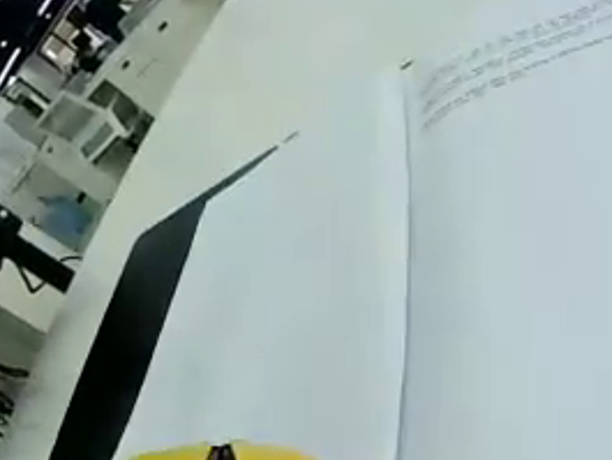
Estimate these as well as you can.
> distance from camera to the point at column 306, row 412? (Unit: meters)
0.170 m
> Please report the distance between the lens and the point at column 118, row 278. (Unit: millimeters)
412 mm
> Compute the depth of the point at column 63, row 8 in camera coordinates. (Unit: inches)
177.3 in
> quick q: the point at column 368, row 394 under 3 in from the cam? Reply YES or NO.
NO
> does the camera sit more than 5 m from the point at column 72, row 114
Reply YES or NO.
NO
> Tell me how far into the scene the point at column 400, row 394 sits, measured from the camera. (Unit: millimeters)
146 mm
